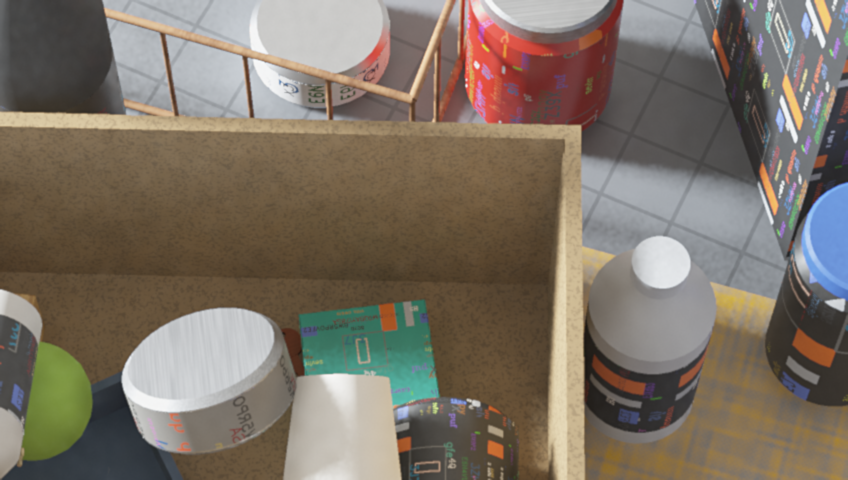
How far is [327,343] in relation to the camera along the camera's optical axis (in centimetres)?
130.4

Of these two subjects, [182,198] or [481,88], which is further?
[481,88]

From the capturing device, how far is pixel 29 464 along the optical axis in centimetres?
129.8

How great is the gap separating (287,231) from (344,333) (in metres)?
0.066

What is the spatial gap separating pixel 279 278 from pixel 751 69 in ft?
0.993

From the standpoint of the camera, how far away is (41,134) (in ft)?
3.998

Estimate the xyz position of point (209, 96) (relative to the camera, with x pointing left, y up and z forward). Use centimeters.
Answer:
(13.2, 8.8, 142.2)

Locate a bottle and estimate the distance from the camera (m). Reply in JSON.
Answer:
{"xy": [645, 341], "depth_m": 1.212}

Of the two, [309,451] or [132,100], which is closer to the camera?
[309,451]

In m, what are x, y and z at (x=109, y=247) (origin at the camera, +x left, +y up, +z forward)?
(0.181, -0.004, 1.329)

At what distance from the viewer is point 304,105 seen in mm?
1413

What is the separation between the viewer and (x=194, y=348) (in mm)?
1183

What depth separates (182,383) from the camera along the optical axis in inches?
45.61

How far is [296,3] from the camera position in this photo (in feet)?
4.637

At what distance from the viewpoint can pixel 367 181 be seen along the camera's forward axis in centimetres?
125.5

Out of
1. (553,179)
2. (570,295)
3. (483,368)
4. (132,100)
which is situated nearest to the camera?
(570,295)

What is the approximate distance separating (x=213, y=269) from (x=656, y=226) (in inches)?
10.42

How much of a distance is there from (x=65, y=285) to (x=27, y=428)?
15.7 cm
